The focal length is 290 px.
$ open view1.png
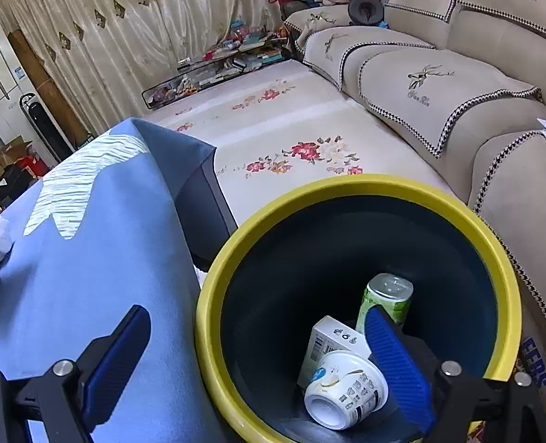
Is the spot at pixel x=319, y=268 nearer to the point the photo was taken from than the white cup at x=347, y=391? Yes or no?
no
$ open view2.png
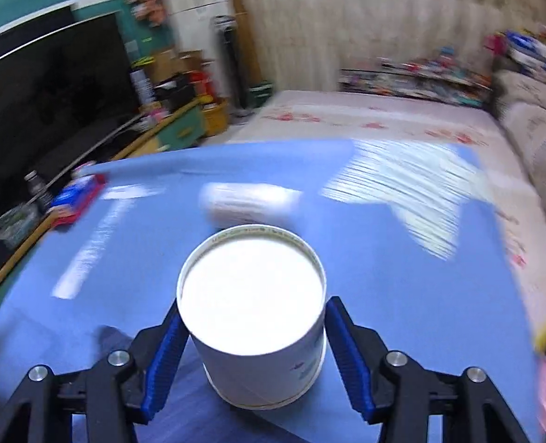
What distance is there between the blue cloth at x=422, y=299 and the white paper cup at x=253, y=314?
approx. 172 mm
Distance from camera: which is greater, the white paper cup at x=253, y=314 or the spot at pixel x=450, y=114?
the spot at pixel x=450, y=114
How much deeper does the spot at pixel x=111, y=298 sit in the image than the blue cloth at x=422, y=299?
approx. 45 mm
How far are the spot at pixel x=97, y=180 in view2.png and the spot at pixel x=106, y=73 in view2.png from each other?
approx. 1627 mm
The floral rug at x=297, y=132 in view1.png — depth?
approx. 1248 mm
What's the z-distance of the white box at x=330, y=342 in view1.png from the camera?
approx. 289 mm
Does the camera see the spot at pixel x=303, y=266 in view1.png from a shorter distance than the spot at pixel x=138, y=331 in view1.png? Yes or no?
no
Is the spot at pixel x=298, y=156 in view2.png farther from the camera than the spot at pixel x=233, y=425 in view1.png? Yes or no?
yes
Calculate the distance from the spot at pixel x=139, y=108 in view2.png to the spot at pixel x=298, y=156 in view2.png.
approx. 1912 mm
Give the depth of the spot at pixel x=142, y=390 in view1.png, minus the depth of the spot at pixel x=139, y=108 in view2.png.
-1679 mm
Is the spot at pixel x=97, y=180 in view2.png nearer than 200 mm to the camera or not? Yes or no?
no
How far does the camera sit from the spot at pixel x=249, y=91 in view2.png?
approx. 2361 mm
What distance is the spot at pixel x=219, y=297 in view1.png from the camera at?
approx. 208 mm
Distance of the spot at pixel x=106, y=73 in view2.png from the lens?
approx. 1495 mm
